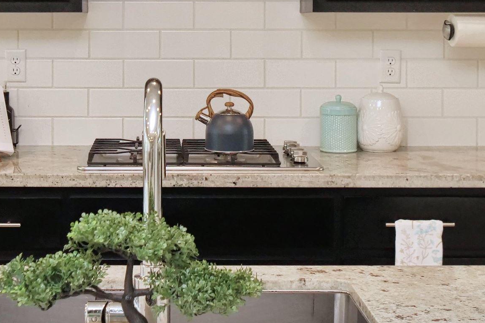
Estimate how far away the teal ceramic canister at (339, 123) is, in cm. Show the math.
Edge pixels: (339, 94), (339, 153)
Real size ≈ 20.5 cm
Size in the image = 153 - 94 = 59 px
Focal length ≈ 1040 px
Depth = focal length · real size / size in the image = 1040 · 20.5 / 59 = 361.4 cm
